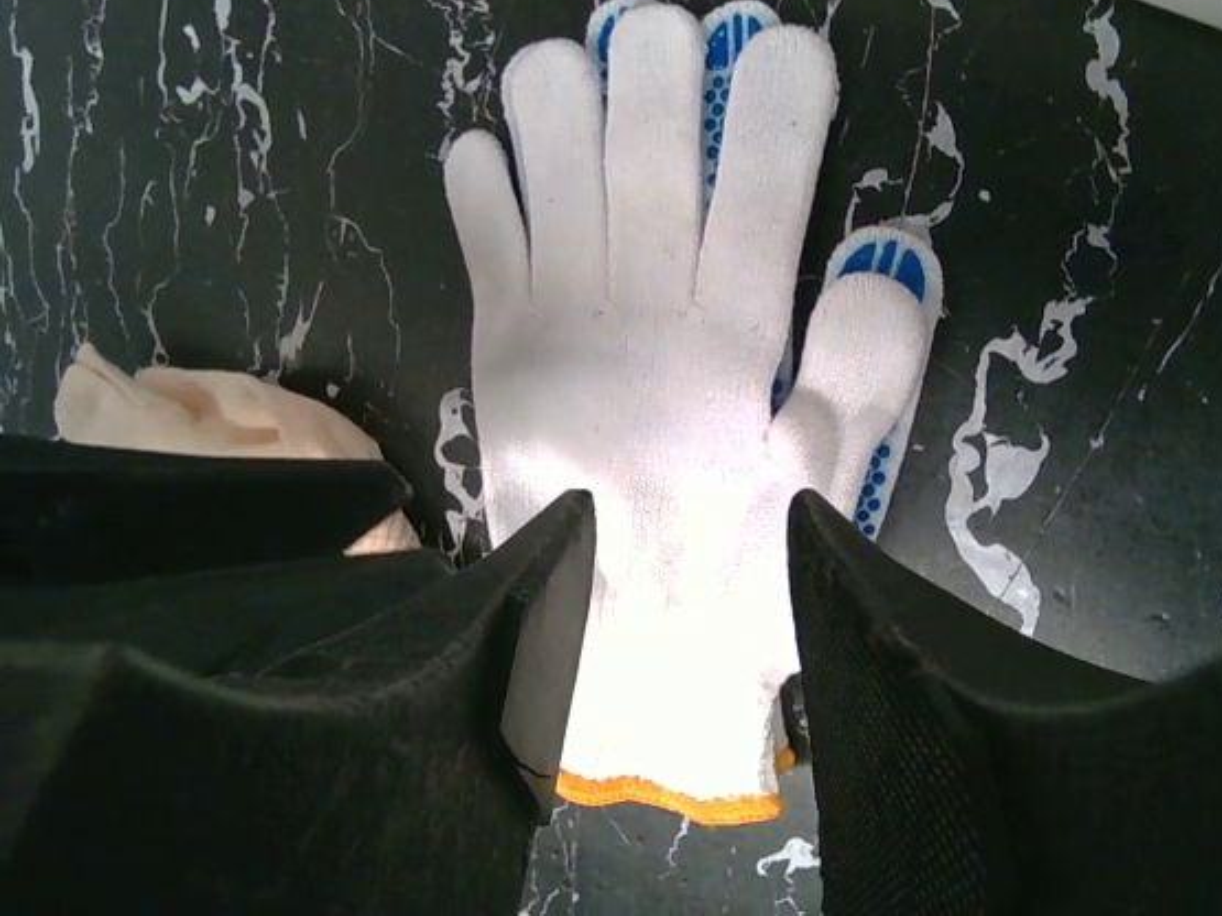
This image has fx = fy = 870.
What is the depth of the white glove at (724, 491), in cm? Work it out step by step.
True size ≈ 22.0 cm
Edges: (665, 7), (765, 817)
Apparent size = √((765 − 665)² + (817 − 7)²) = 816 px
Distance = focal length × true size / apparent size = 870 × 22.0 / 816 = 23.5 cm
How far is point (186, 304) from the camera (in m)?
0.343
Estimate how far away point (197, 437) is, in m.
0.306
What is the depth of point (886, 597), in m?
0.094
